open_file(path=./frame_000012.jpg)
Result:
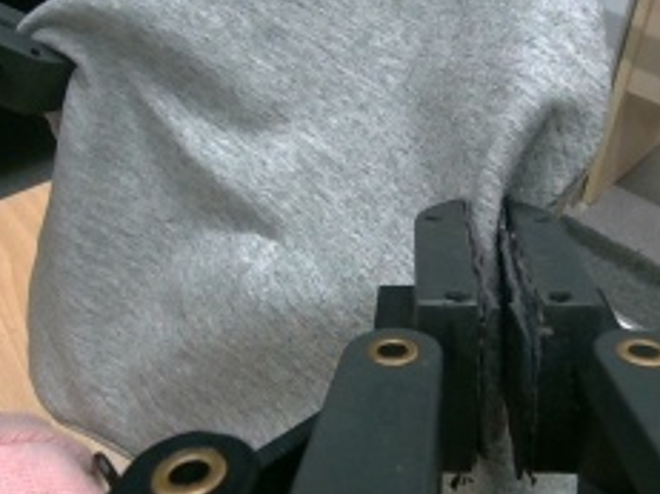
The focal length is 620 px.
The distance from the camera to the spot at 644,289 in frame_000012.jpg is 1245 millimetres.
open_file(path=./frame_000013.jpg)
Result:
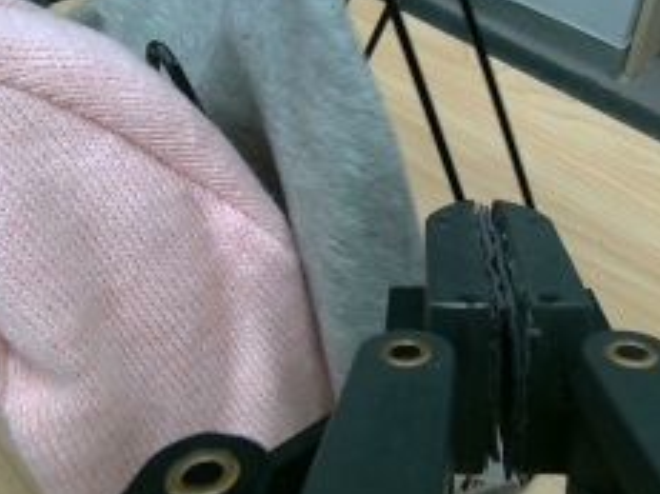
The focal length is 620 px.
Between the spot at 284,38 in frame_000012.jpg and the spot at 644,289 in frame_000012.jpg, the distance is 1276 millimetres.
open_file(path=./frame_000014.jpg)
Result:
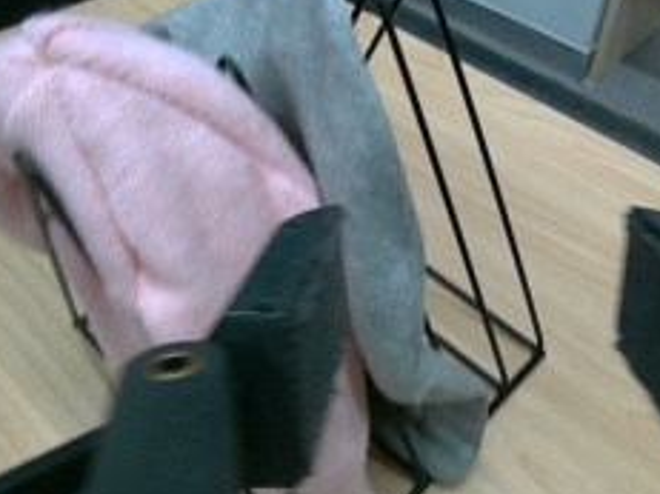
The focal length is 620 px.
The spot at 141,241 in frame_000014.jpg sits 169 millimetres from the camera.
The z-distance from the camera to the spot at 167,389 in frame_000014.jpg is 69 millimetres.
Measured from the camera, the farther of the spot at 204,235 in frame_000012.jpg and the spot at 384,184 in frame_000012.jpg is the spot at 204,235 in frame_000012.jpg.
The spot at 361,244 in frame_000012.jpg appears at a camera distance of 154 millimetres.
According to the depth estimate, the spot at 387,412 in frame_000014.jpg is 294 millimetres from the camera.
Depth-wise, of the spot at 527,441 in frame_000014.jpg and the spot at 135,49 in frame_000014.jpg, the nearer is the spot at 135,49 in frame_000014.jpg.
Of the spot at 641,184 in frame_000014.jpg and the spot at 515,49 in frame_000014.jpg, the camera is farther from the spot at 515,49 in frame_000014.jpg.
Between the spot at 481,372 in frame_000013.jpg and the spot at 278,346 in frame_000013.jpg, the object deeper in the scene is the spot at 278,346 in frame_000013.jpg.
